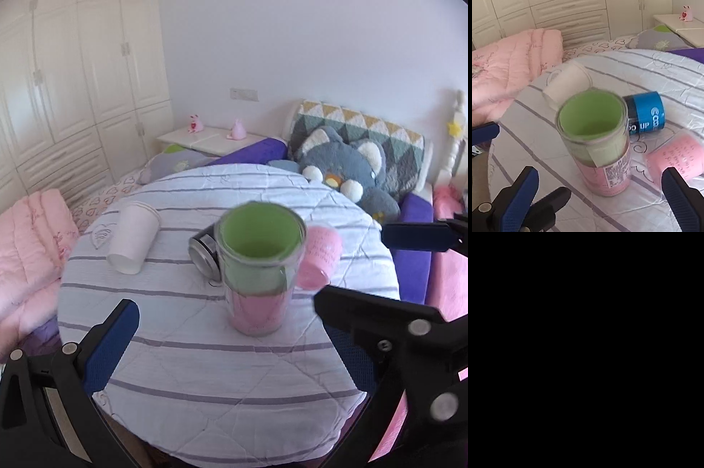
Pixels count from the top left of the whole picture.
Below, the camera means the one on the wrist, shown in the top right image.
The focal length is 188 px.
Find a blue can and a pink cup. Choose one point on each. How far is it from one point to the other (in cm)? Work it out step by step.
Blue can: at (645, 113), depth ≈ 27.3 cm
Pink cup: at (678, 158), depth ≈ 20.9 cm
Gap in the image plane ≈ 6.3 cm
Depth gap = 27.3 − 20.9 = 6.4 cm
Total distance = √(gap in the image plane² + depth gap²) = √(6.3² + 6.4²) = 9.0 cm
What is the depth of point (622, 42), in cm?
159.2
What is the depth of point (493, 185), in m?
0.271
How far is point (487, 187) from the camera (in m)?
0.616
